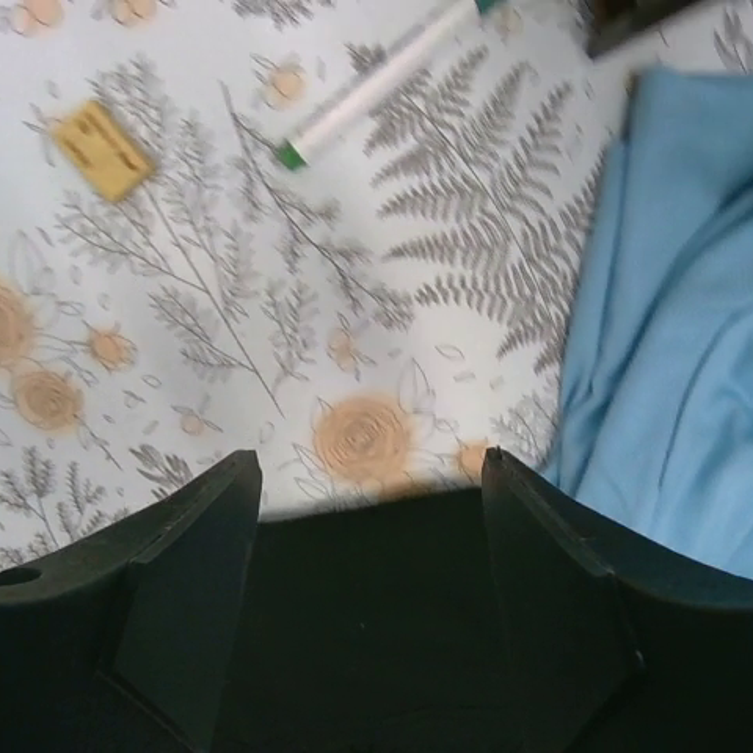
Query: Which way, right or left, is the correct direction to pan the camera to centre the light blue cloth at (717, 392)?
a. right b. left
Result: a
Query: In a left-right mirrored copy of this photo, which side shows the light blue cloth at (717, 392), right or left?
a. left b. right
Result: a
